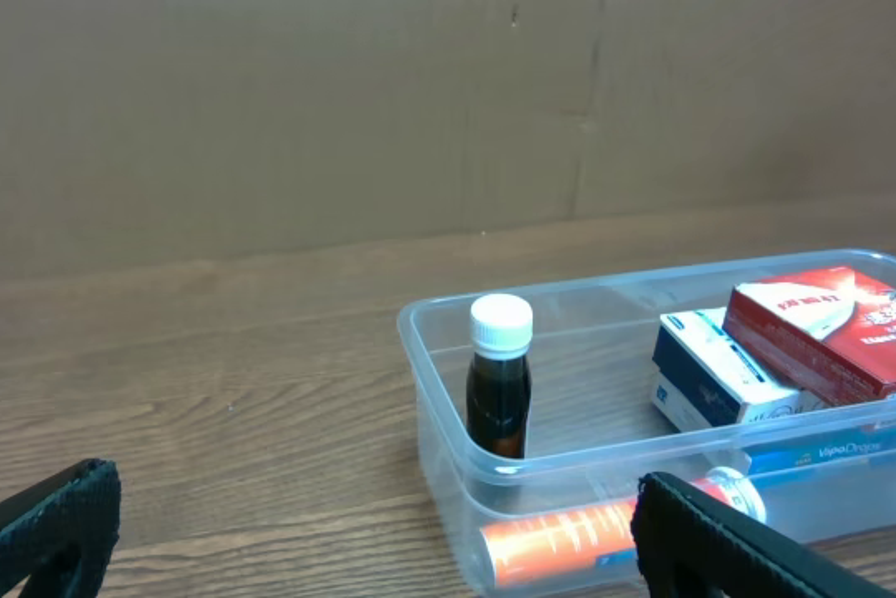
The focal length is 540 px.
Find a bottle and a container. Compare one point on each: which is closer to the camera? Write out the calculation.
Bottle: pixel (500, 313), depth ≈ 25.7 cm
Container: pixel (589, 326), depth ≈ 33.3 cm
Compare the depths: 25.7 < 33.3
Closer: bottle
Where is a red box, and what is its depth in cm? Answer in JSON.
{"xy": [817, 318], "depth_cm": 26.7}
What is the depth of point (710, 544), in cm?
7.4
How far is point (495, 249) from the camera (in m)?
0.599
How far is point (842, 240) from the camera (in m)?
0.595
